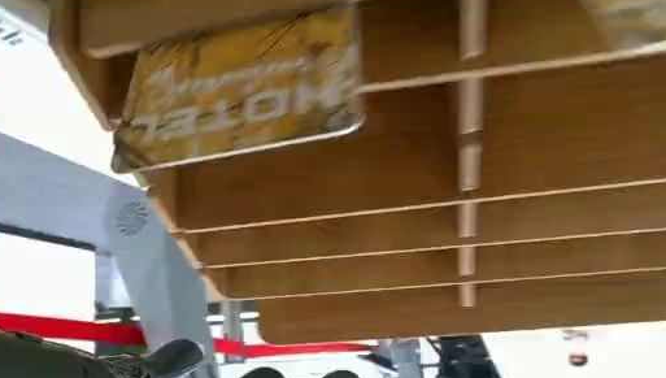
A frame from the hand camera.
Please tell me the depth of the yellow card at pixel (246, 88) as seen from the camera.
From the lens, the yellow card at pixel (246, 88) is about 12.1cm away.
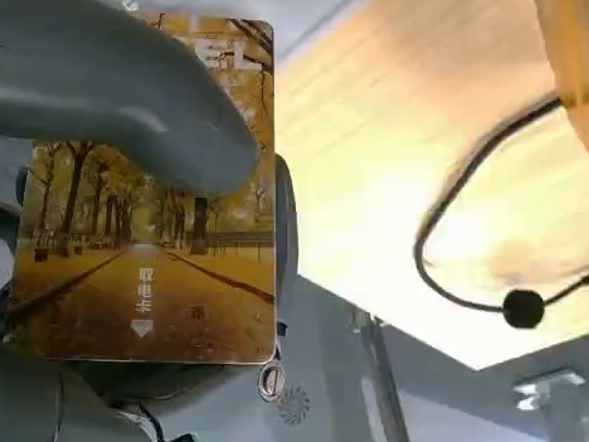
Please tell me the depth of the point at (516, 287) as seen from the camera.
From the lens, the point at (516, 287) is about 37.6cm away.
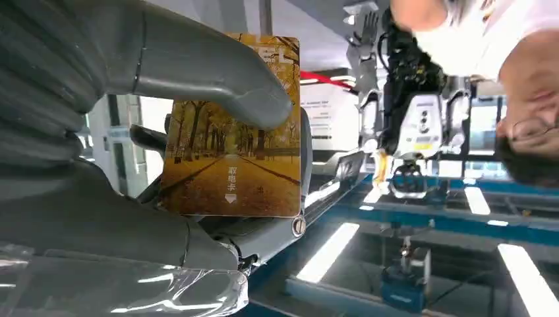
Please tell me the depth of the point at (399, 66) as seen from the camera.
From the lens, the point at (399, 66) is about 167.1cm away.
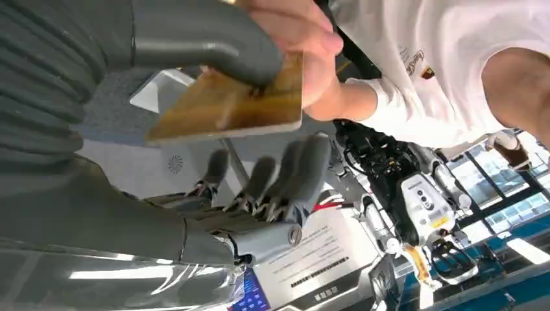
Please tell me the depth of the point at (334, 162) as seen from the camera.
From the lens, the point at (334, 162) is about 188.7cm away.
